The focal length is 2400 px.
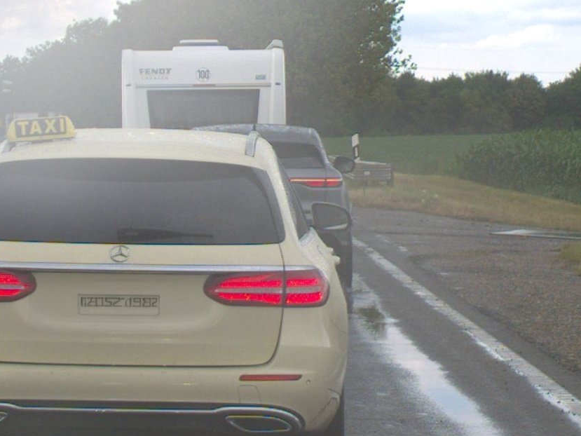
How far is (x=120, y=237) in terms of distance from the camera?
30.0 feet

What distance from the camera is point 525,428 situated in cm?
1201

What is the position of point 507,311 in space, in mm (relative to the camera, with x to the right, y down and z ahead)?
(1840, 787, 20479)

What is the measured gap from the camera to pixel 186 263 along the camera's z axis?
361 inches

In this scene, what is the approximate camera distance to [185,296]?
9174 mm

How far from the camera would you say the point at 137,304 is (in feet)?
30.4

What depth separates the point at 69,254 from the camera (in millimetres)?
9157

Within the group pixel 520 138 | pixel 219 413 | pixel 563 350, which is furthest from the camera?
pixel 520 138

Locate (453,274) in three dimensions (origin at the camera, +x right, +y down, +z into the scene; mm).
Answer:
(1674, 576, 24819)

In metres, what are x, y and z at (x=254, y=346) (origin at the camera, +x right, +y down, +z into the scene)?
(-0.14, 0.49, 9.17)

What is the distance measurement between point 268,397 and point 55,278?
0.93 metres

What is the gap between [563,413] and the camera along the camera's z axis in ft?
41.3

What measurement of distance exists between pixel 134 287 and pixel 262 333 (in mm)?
519

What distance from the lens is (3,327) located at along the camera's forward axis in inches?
361

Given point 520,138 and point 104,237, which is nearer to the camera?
point 104,237

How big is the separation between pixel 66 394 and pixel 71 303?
37 centimetres

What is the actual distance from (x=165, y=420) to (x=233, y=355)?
362mm

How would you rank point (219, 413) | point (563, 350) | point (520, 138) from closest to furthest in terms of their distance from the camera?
point (219, 413) → point (563, 350) → point (520, 138)

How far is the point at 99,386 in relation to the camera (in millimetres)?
9104

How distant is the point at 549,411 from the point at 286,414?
397 centimetres

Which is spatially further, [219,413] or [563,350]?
[563,350]

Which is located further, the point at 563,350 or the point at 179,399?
the point at 563,350

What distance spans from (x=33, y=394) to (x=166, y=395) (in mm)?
504
